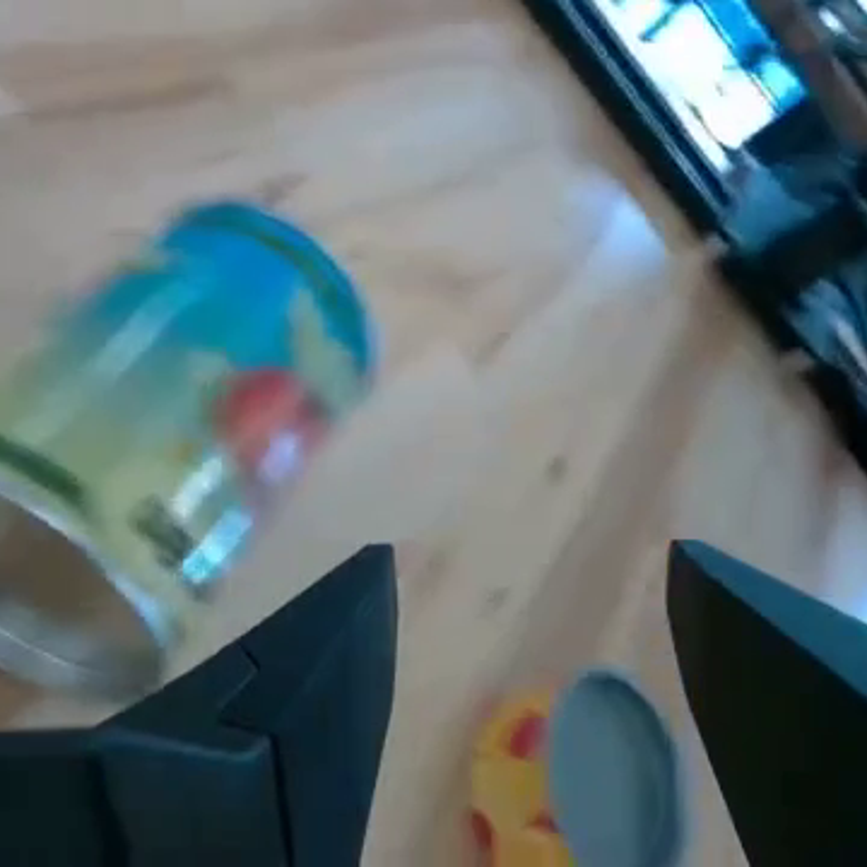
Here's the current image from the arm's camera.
Would the left-right distance between the tall tomato can at pixel <54, 502> and the shorter can at pixel <579, 774> start shrinking if the tall tomato can at pixel <54, 502> rolled toward the right of the picture?
Yes
Suppose the image is a map with north at the bottom. Is the tall tomato can at pixel <54, 502> north of the shorter can at pixel <579, 774>?
No
If you tore the picture into two strips with a vertical tear separating the tall tomato can at pixel <54, 502> from the shorter can at pixel <579, 774>, which strip would the shorter can at pixel <579, 774> be on, the right or left strip?
Right
If a depth image from this camera shows near things brighter, would the tall tomato can at pixel <54, 502> appear brighter than the shorter can at pixel <579, 774>?
Yes
